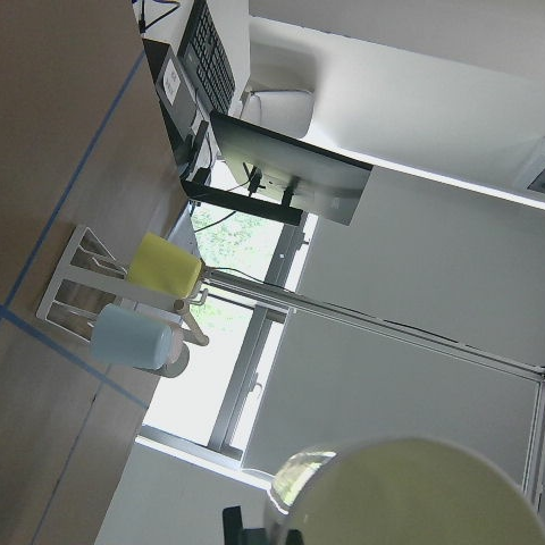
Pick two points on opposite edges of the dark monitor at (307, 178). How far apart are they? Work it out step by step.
True size ≈ 31.4 cm
Opposite edges: (219, 148), (360, 196)
Apparent size = √((360 − 219)² + (196 − 148)²) = 149 px
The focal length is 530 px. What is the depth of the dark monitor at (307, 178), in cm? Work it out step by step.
Depth = focal length × true size / apparent size = 530 × 31.4 / 149 = 111.7 cm
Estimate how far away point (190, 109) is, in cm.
107.7
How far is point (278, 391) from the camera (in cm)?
257.1
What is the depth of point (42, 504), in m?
0.859
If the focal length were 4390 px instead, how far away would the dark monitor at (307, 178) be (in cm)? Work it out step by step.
Depth = focal length × true size / apparent size = 4390 × 31.4 / 149 = 925.1 cm
